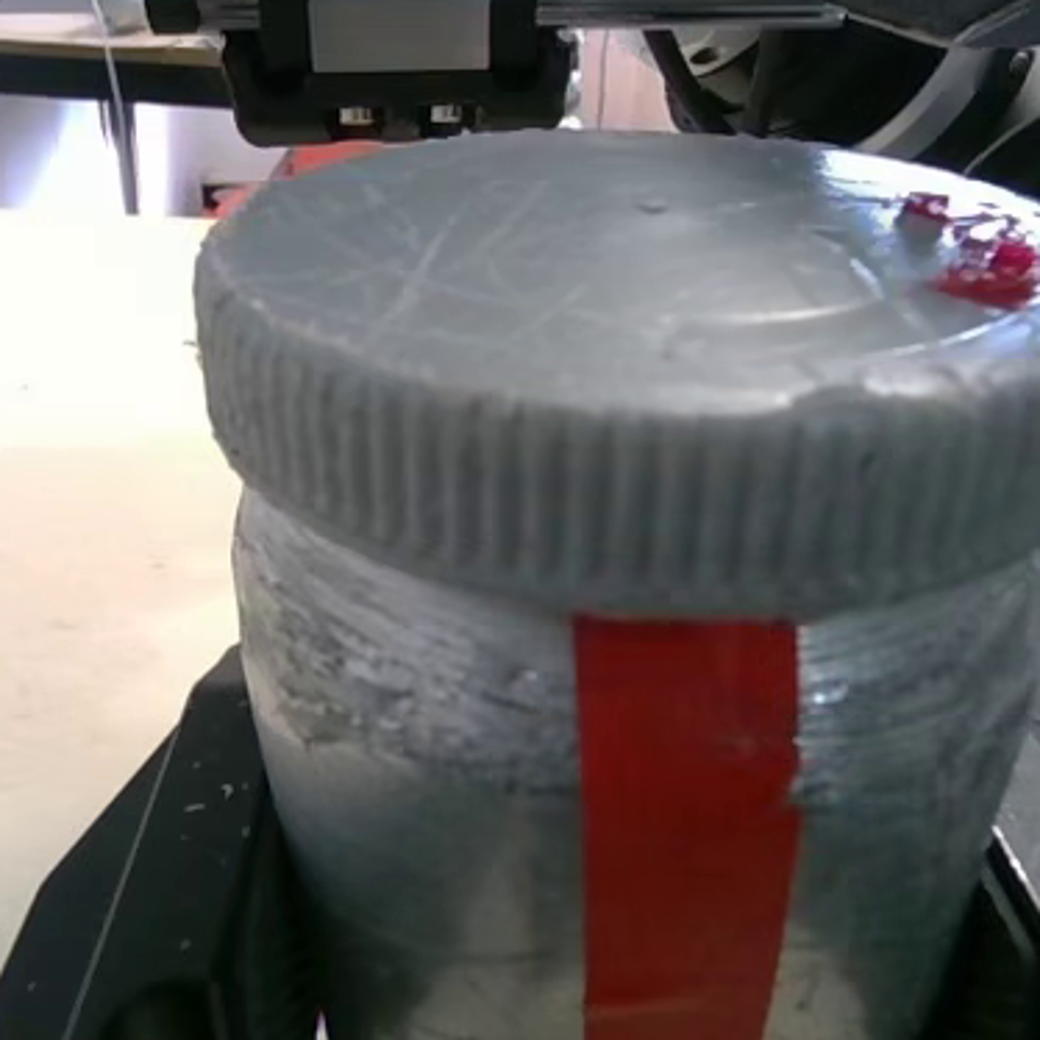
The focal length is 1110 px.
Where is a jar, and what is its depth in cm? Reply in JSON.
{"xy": [632, 863], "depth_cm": 5.5}
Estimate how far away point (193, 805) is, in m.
0.067
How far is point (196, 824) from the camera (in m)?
0.066
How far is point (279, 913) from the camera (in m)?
0.067
